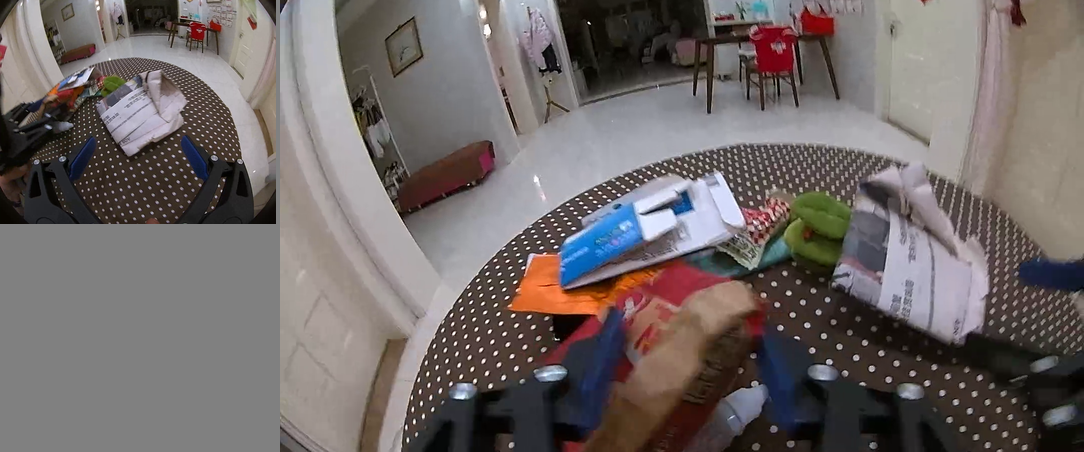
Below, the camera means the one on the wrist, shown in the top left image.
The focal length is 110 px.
Question: Distance of the surface at x=93, y=26 from the lens?
Answer: About 2.24 metres.

Question: How far is the surface at x=93, y=26 located from the surface at x=187, y=62?
Answer: About 2.72 metres.

Question: In three-dimensional space, how far apart are the surface at x=117, y=72 and the surface at x=69, y=27?
Answer: About 3.68 metres.

